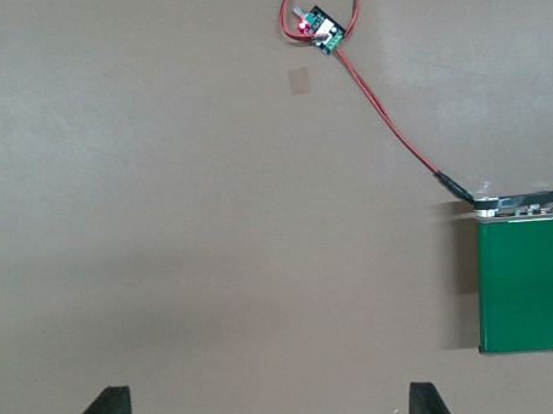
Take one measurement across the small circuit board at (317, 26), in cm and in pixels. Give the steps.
Physical span ≈ 6.3 cm
Endpoints: (297, 9), (338, 44)
Span in pixels = √((338 − 297)² + (44 − 9)²) = 54 px
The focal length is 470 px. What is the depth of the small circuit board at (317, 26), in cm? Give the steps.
Depth = focal length × physical span ÷ span in pixels = 470 × 6.3 ÷ 54 = 54.8 cm
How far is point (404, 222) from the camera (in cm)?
58.1
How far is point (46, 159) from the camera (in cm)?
57.7
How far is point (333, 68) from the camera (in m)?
0.559
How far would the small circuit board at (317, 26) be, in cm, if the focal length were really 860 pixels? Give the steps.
Depth = focal length × physical span ÷ span in pixels = 860 × 6.3 ÷ 54 = 100.3 cm
